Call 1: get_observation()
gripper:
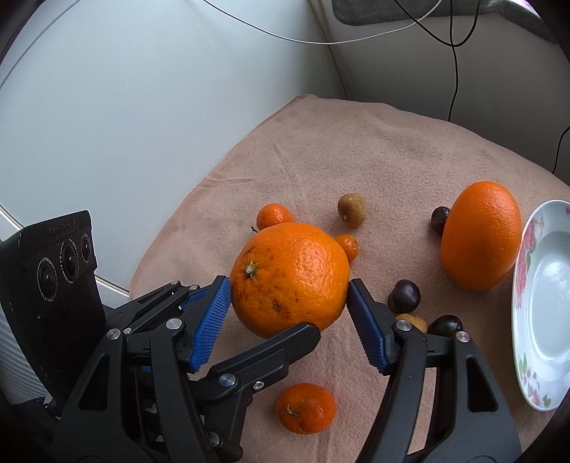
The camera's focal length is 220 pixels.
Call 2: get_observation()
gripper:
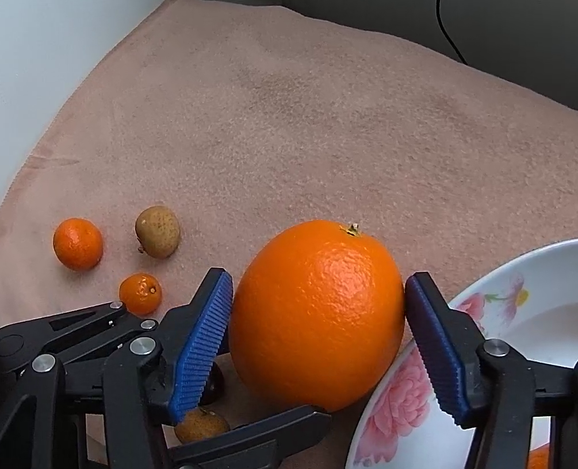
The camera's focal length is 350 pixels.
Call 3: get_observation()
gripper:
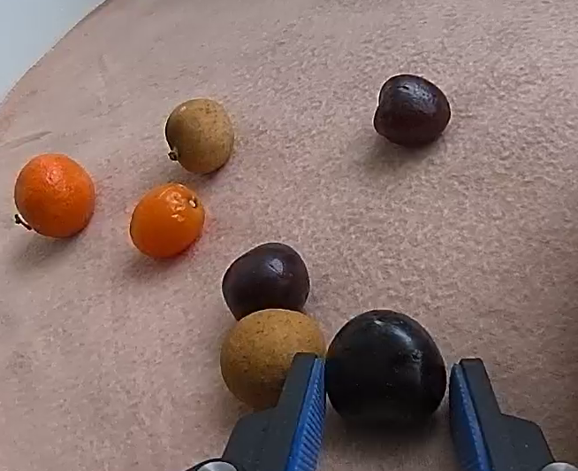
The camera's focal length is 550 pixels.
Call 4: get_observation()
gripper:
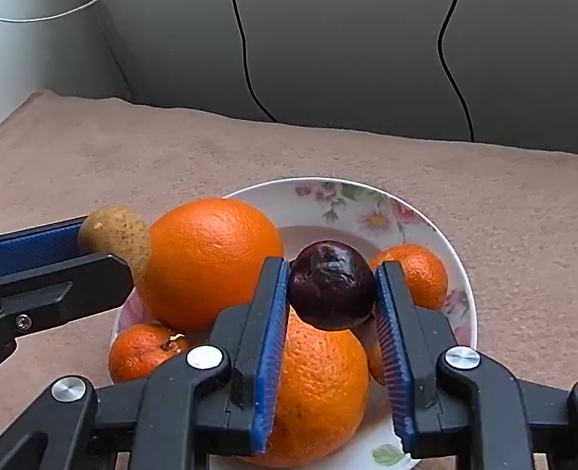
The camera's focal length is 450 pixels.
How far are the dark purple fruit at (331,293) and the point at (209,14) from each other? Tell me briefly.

roughly 17.5 inches

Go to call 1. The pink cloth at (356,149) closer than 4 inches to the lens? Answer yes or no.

no

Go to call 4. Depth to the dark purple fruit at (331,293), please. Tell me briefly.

Roughly 4.4 inches from the viewpoint.

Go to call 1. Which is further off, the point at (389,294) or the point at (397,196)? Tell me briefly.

The point at (397,196) is the farther one.

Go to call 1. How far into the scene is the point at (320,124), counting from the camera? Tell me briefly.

It's about 11.8 inches away.

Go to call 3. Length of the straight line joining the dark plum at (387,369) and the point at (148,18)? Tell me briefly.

Roughly 12.2 inches.

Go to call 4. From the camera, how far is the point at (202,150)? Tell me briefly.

Depth: 13.7 inches.

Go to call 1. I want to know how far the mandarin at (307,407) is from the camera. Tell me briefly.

Looks like 3.9 inches.

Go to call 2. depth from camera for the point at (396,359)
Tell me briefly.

It's 4.6 inches away.

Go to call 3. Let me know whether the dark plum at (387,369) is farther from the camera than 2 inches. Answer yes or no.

yes

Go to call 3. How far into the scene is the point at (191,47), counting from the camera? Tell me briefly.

It's 11.2 inches away.

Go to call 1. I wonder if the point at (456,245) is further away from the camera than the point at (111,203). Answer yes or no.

no

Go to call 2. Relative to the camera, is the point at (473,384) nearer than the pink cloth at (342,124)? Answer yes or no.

yes

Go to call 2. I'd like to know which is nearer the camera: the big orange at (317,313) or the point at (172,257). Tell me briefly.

The nearer one is the big orange at (317,313).

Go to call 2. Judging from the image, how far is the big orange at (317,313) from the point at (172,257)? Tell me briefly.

I'd say 5.1 inches.

